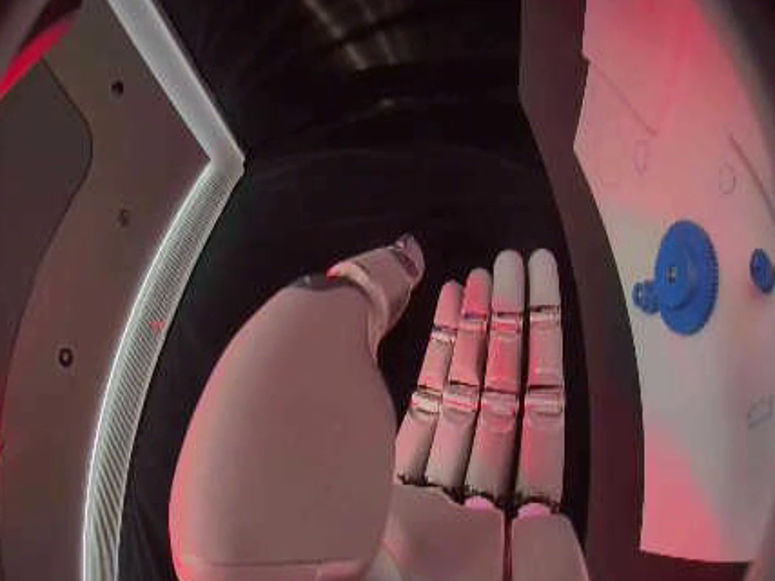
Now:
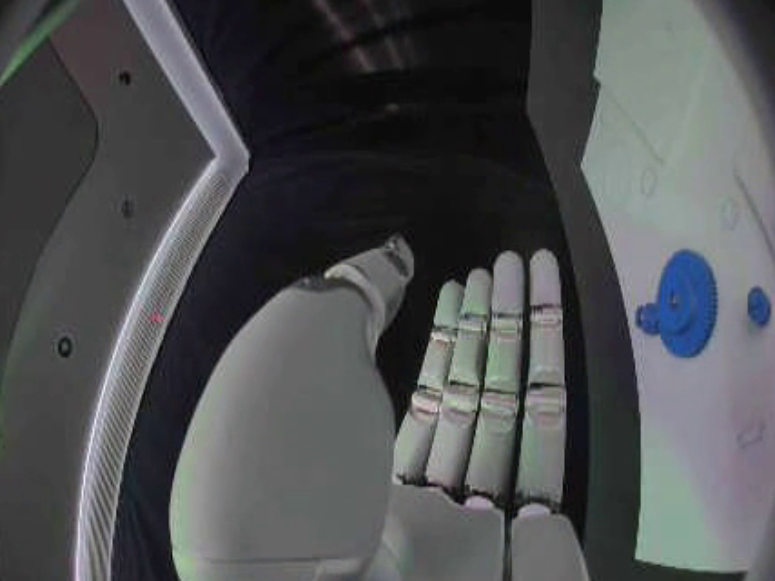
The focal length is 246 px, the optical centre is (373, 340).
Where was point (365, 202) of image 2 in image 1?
[361, 198]
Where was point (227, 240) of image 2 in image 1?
[225, 242]
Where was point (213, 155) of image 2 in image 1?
[208, 158]
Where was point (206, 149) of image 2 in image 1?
[200, 153]
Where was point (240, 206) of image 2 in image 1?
[237, 207]
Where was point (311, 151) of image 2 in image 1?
[306, 150]
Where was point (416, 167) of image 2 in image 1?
[411, 162]
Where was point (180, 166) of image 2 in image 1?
[177, 170]
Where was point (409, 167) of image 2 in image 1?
[404, 162]
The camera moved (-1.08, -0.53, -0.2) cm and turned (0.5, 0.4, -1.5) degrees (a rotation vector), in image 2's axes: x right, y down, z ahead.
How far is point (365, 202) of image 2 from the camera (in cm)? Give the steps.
Same point in image 1: (361, 198)
Lens distortion: too large to triangulate
Depth ≈ 93.3 cm
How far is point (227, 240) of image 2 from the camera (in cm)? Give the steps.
Same point in image 1: (225, 242)
Lens distortion: too large to triangulate
Depth ≈ 128.0 cm
